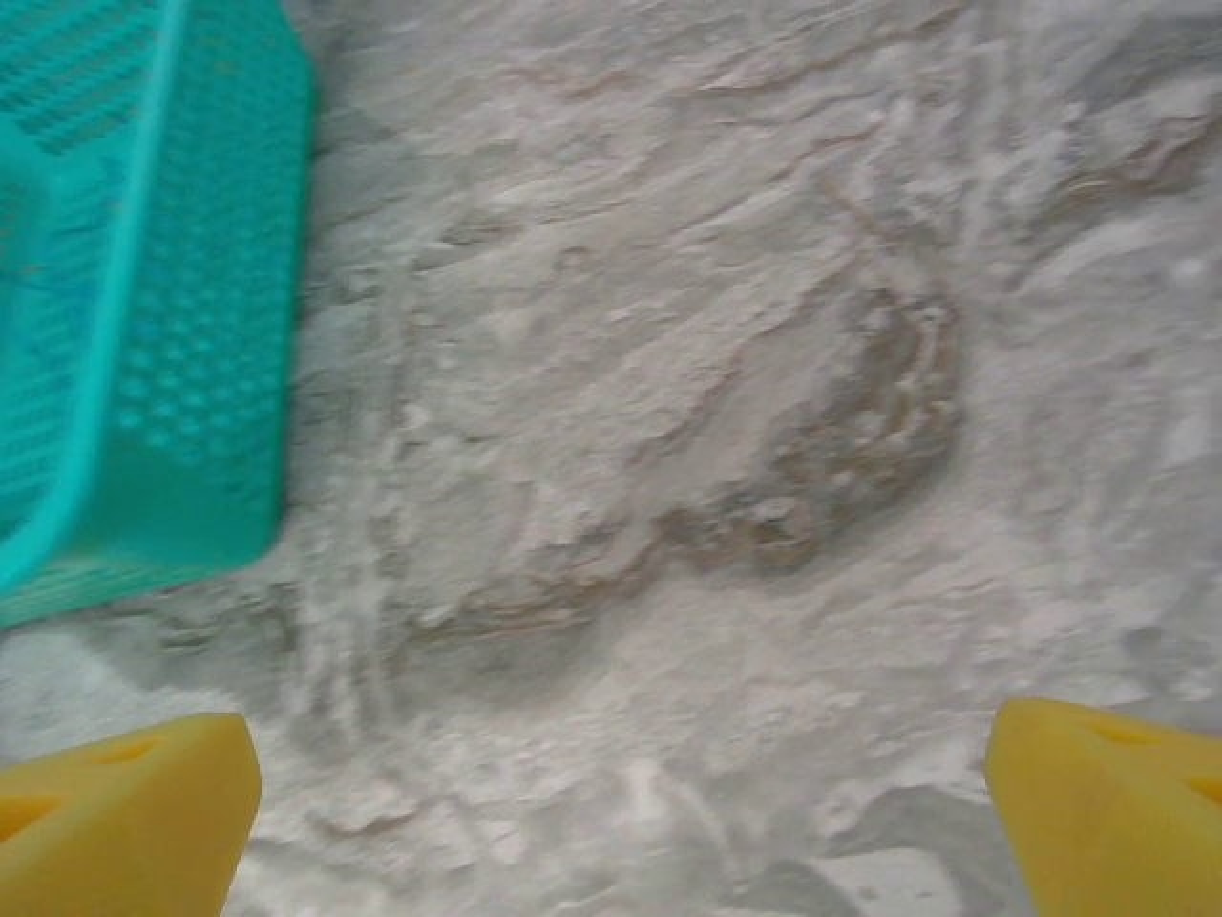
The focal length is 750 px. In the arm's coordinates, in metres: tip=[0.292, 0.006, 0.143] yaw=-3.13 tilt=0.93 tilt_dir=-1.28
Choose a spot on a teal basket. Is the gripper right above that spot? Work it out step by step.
Teal basket: pixel (159, 115)
Going straight down, the gripper lands at: (786, 775)
Gap right in the image ≈ -0.158 m
Gap up in the image ≈ 0.196 m
Image right, in the arm's axes = (cos(yaw), sin(yaw)) = (cos(-3.13), sin(-3.13)) = (-1.000, -0.012)
Image up, in the arm's axes = (-sin(yaw), cos(yaw)) = (0.012, -1.000)
Move = gap right × image right + gap up × image up = -0.158 × (-1.000, -0.012) + 0.196 × (0.012, -1.000) = (0.160, -0.194) m
Target = tip + move = (0.292, 0.006) + (0.160, -0.194) = (0.452, -0.188) m
Distance to move = √(0.160² + (-0.194)²) = 0.251 m
Lined up (within 0.02 m)? 0.251 ≥ 0.02, so no
